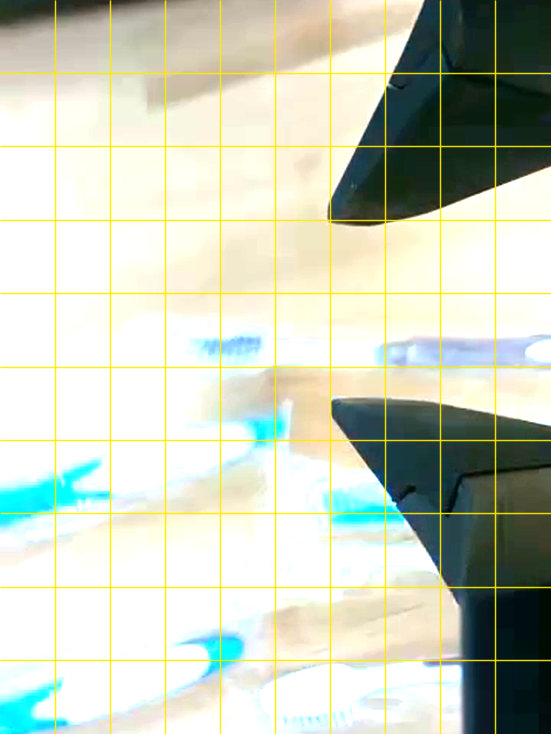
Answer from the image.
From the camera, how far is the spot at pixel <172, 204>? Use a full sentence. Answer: The photo places the spot at pixel <172, 204> at a depth of 6.5 inches.
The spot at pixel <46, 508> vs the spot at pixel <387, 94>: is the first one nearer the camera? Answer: nope
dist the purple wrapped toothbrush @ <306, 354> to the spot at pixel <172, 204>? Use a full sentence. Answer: Going straight from the purple wrapped toothbrush @ <306, 354> to the spot at pixel <172, 204> covers 2.7 inches.
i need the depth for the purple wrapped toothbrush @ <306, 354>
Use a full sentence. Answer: Seen from the camera, the purple wrapped toothbrush @ <306, 354> lies at a depth of 6.6 inches.
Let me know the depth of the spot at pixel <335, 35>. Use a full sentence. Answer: The depth at the spot at pixel <335, 35> is 6.6 inches.
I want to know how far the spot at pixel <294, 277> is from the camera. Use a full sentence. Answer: The photo places the spot at pixel <294, 277> at a depth of 6.6 inches.
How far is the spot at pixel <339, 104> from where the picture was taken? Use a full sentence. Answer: Looking through the camera, the spot at pixel <339, 104> is about 6.6 inches away.
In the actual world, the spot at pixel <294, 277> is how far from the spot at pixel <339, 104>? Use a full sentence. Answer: The distance of the spot at pixel <294, 277> from the spot at pixel <339, 104> is about 2.4 inches.
